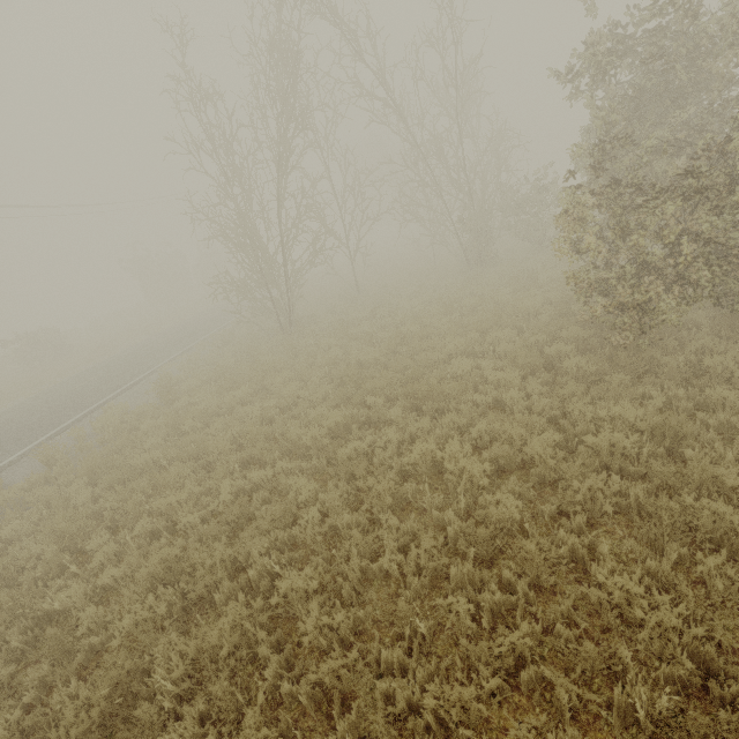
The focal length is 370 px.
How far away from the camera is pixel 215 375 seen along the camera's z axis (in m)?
13.3

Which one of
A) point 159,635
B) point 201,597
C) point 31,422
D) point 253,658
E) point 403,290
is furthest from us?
point 403,290

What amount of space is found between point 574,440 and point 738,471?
191cm

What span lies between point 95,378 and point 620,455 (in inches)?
834

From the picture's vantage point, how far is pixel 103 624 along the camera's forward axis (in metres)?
5.02

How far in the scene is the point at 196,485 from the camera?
7438 mm

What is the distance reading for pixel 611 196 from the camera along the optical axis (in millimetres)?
7199

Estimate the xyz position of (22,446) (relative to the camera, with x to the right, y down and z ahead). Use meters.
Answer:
(-11.15, 2.47, 11.88)

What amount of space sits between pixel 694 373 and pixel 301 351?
11.1 metres

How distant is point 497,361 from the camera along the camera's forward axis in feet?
28.6

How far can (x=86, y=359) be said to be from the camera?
78.7 ft

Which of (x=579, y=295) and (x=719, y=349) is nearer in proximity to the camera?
(x=719, y=349)

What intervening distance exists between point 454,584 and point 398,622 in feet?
2.60

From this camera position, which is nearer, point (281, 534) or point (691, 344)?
point (281, 534)

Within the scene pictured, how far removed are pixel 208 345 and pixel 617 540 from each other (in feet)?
62.2

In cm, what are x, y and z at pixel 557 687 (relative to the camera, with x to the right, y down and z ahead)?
(154, 261, 303)

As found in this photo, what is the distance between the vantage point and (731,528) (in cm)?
391

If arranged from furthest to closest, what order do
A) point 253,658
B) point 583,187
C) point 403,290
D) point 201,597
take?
point 403,290, point 583,187, point 201,597, point 253,658

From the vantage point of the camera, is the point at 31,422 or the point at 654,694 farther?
the point at 31,422

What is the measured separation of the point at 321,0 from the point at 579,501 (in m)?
17.8

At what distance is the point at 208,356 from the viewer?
16.5 meters

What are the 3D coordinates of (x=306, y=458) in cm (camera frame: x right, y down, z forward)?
(-128, 182, 751)

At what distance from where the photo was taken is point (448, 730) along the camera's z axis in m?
3.23
